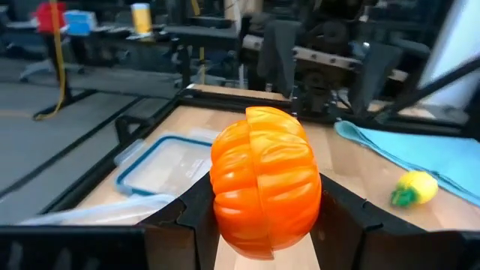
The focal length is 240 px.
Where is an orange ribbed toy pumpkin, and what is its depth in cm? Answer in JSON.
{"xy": [264, 172], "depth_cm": 7.6}
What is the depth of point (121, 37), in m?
1.789
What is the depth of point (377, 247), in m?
0.054
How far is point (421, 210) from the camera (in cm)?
37.2
